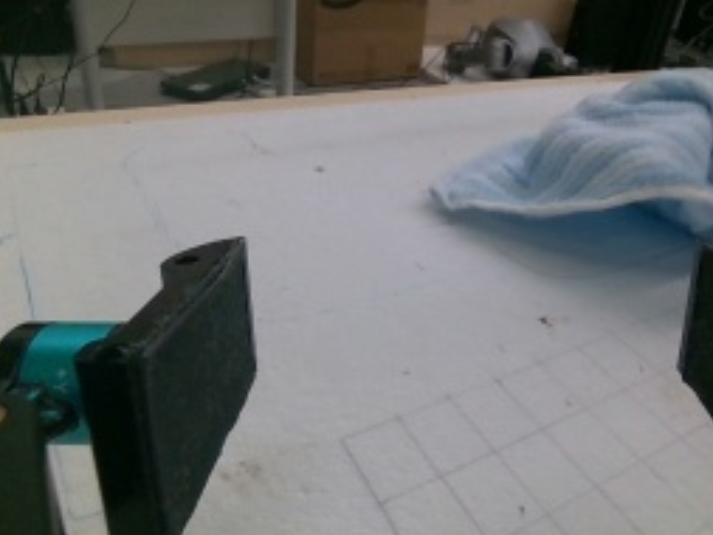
Please tell me the depth of point column 435, row 415 as seen from the camera. In inches, please. Tell me briefly. Answer: Estimated at 7.6 inches.
what's the real distance point column 435, row 415 to point column 601, row 91
In inches, please. Tell me briefly. Answer: That's roughly 16.9 inches.
Is point column 711, row 97 in front of point column 328, row 494, as seen from the camera? Answer yes or no. Answer: No.
please estimate depth for point column 505, row 485
In inches, please. Tell me briefly. Answer: I'd estimate 6.8 inches.
is point column 601, row 91 more distant from the lens than point column 353, row 313
Answer yes or no. Answer: Yes.
Say whether point column 641, row 533 is located less than 9.9 inches from the camera that shot this. Answer yes or no. Answer: Yes.
Measure point column 641, row 533 to point column 328, row 494, straight line. In inches, please. Tell me briefly. Answer: approx 3.4 inches
